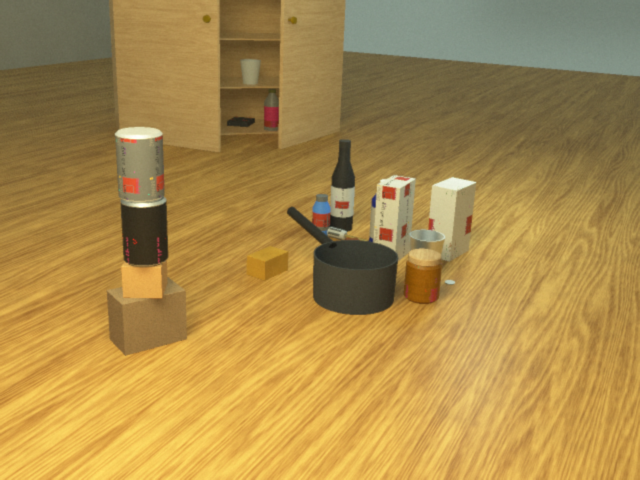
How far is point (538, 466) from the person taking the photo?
40.08 inches

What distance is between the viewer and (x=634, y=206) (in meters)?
2.233

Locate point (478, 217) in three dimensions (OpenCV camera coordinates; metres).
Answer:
(0.439, -0.062, 2.072)

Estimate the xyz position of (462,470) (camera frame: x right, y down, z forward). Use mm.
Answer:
(191, 309, 1004)

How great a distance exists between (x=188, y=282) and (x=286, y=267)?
0.715ft

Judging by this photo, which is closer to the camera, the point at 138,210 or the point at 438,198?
the point at 138,210

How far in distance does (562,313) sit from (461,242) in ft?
1.131

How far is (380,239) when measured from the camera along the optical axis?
5.594ft

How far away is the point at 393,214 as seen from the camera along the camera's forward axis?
5.485 ft

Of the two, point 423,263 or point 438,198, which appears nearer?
point 423,263

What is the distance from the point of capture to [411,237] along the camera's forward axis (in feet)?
5.257

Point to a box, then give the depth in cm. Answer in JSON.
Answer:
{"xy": [394, 213], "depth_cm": 167.0}

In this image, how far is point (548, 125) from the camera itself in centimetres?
344.1

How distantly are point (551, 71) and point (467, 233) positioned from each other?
13.669 feet

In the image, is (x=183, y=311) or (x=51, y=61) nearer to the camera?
(x=183, y=311)

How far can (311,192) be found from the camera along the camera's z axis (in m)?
2.246

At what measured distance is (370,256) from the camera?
1.574 metres

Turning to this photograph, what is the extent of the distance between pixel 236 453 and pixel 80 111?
265.3 centimetres
